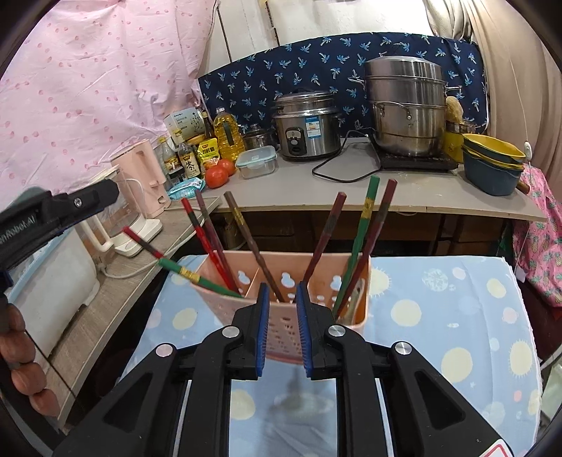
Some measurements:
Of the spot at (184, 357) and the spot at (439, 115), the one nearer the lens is the spot at (184, 357).
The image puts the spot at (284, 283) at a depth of 25 centimetres.
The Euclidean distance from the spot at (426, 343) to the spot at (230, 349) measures 29 centimetres.
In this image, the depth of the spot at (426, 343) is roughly 23 centimetres.
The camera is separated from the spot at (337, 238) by 67 centimetres.
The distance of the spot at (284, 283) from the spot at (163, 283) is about 37 centimetres.
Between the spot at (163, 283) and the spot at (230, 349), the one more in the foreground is the spot at (230, 349).
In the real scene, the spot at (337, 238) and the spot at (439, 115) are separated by 53 centimetres, point to point.
